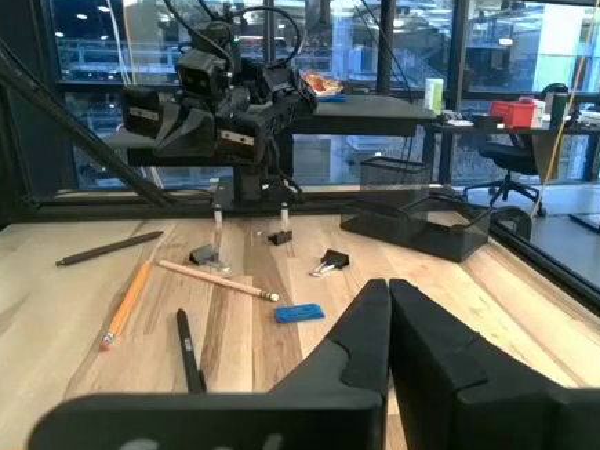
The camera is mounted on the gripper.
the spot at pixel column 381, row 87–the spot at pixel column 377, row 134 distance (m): 0.501
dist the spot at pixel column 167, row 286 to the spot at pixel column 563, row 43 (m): 4.053
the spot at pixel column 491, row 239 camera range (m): 0.648
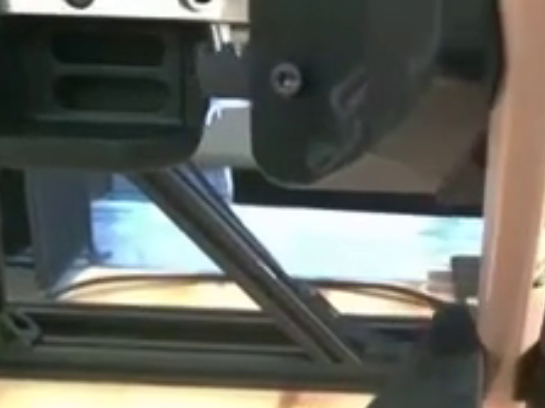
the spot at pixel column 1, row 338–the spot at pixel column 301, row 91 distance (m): 0.421
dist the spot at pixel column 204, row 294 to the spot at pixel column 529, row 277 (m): 0.530
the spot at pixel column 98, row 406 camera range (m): 0.471
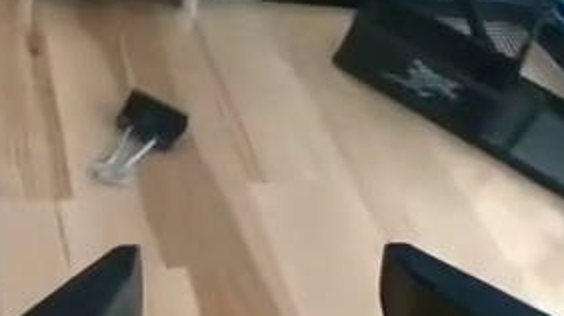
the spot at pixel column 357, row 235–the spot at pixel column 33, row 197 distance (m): 0.156
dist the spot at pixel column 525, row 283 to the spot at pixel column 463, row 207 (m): 0.051
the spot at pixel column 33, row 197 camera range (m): 0.275
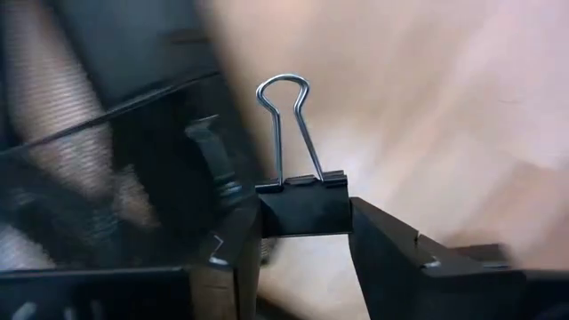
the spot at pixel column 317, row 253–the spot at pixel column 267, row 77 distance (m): 0.124
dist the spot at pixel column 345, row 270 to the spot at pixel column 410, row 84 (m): 0.130
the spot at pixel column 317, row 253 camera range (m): 0.203
